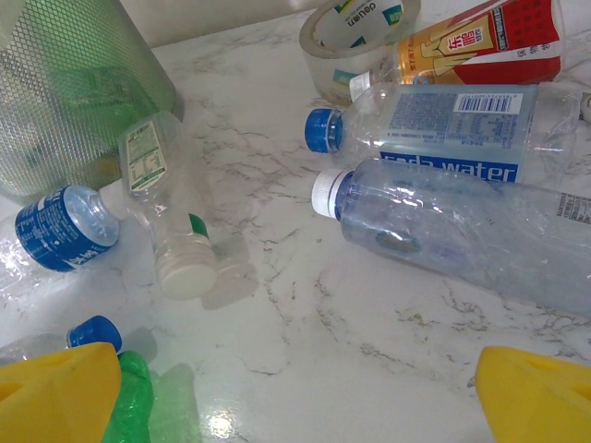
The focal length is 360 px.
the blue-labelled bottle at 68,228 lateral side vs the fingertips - Left
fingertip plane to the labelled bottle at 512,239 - 8 centimeters
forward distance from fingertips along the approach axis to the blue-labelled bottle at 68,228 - 18 centimeters
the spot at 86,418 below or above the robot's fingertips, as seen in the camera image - Below
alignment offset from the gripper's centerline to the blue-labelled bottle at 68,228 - Left: 18 centimeters, then down: 5 centimeters
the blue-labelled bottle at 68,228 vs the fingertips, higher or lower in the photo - Higher
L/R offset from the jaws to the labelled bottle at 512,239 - Right: 10 centimeters
